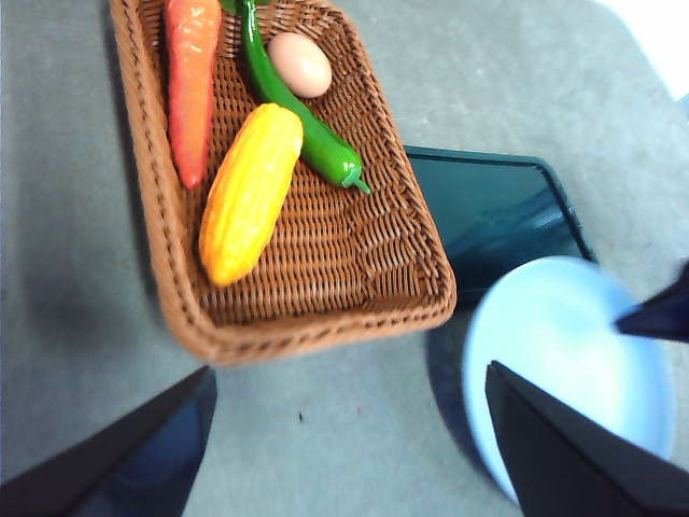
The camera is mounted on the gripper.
As the camera sees it, on which side, left or right, is the long green pepper at pixel (307, 130) free to be touched without a sideways swipe also catching the orange carrot?
Answer: right
Relative to the flat black tray at pixel (496, 215), is the camera's pointing error a leftward one?
Answer: yes
Is the plate at pixel (561, 345) farther from the right or left edge of the photo?
Answer: left
A graduated filter darkens the photo progressively toward its bottom edge. Which of the corn or the orange carrot gets darkened more?
Answer: the corn
Which way, left or right, would the egg at pixel (299, 63) travel in the picture if someone kicked it straight away from the orange carrot?
Answer: right
